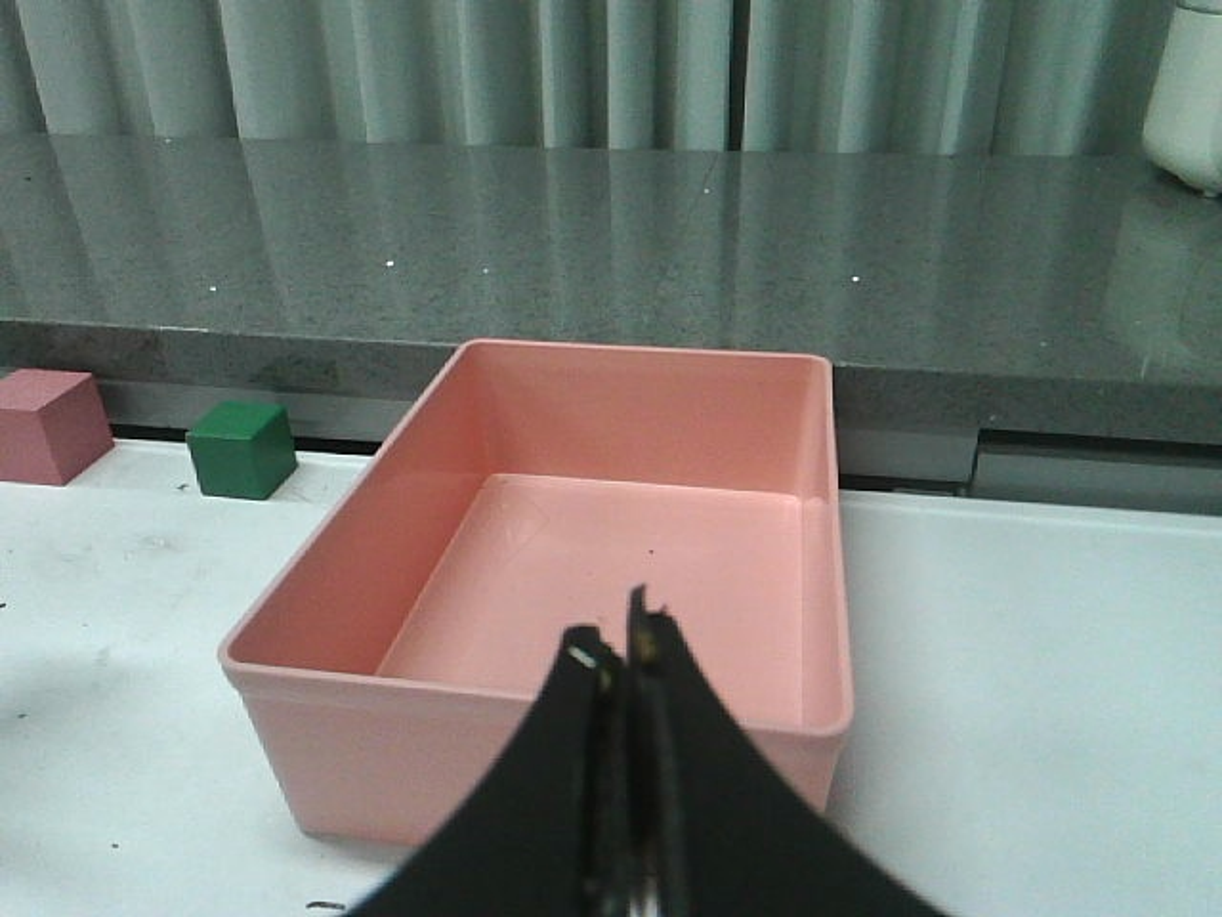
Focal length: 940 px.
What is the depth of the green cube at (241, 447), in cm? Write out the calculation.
Physical size ≈ 7.1 cm
Edge pixels: (231, 402), (253, 497)
Apparent size = sqrt((253 - 231)^2 + (497 - 402)^2) = 98 px
Depth = focal length * physical size / apparent size = 940 * 7.1 / 98 = 68.1 cm
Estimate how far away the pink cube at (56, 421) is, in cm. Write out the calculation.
Physical size ≈ 8.3 cm
Edge pixels: (56, 371), (56, 484)
Apparent size = 484 - 371 = 113 px
Depth = focal length * physical size / apparent size = 940 * 8.3 / 113 = 69.0 cm
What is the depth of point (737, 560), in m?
0.568
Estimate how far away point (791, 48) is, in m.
1.106
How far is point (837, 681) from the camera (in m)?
0.349
